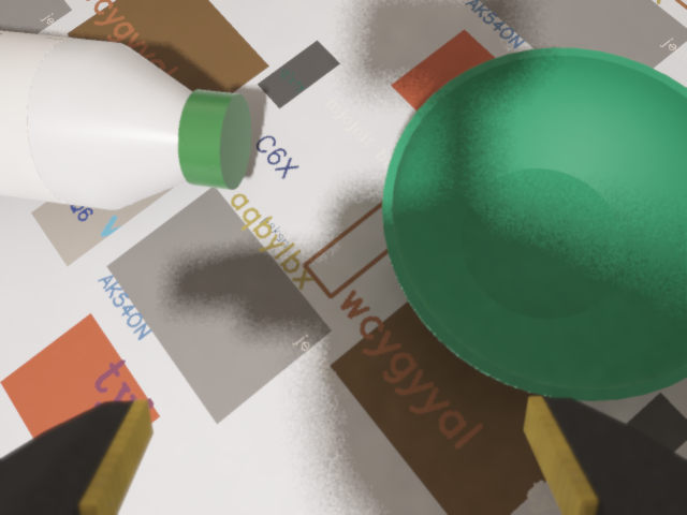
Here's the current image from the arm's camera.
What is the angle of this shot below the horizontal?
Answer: ~73 deg
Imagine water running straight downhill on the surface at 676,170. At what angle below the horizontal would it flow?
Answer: ~52 deg
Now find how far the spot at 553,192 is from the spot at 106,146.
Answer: ~14.2cm
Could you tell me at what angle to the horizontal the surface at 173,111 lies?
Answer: ~28 deg
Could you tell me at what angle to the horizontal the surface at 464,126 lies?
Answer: ~52 deg
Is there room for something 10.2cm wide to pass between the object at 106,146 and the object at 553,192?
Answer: no
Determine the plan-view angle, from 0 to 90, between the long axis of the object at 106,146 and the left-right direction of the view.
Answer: ~9 deg
